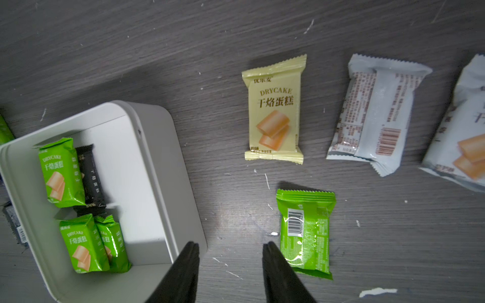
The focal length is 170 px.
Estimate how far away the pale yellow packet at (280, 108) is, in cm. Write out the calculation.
True size ~ 4.5 cm
Opposite edges: (248, 107), (299, 109)
Size in pixels = sqrt((299 - 248)**2 + (109 - 107)**2) = 51 px
Depth = focal length * true size / size in pixels = 170 * 4.5 / 51 = 15.0 cm
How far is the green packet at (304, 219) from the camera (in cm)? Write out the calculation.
True size ~ 7.9 cm
Opposite edges: (303, 273), (306, 190)
Size in pixels = sqrt((306 - 303)**2 + (273 - 190)**2) = 83 px
Depth = focal length * true size / size in pixels = 170 * 7.9 / 83 = 16.2 cm
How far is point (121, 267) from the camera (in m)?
0.23
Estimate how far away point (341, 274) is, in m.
0.18
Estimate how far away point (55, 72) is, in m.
0.22
